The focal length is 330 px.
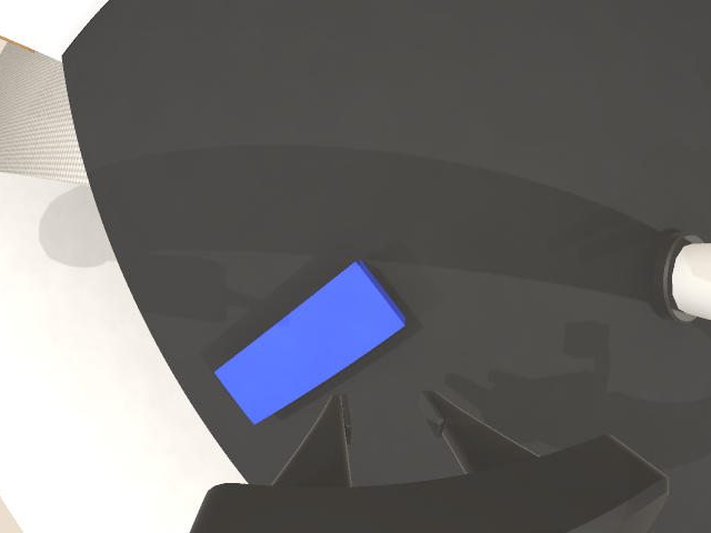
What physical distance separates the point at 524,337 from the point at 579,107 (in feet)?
0.721

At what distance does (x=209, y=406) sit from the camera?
30.4 centimetres

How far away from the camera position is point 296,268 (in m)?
0.282

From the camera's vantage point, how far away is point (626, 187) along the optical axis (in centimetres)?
23.2

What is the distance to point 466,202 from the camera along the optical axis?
0.258m

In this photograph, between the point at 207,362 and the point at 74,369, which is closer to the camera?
the point at 207,362

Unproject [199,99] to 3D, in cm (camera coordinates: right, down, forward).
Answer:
(-16.3, -18.0, 29.0)

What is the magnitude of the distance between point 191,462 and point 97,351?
323mm

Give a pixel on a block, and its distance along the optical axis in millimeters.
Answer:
(311, 343), 249 millimeters

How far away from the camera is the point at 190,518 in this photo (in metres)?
0.473

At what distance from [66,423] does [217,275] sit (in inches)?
18.28

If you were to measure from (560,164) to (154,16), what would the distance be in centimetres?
52.4

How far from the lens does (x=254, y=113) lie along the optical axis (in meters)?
0.281

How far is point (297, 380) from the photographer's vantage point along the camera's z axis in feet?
0.828

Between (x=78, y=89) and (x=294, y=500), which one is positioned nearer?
(x=294, y=500)

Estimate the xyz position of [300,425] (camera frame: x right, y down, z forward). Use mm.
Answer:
(-51, 154, 289)

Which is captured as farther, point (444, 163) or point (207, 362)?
point (207, 362)

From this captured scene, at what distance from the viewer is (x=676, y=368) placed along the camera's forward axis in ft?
0.743
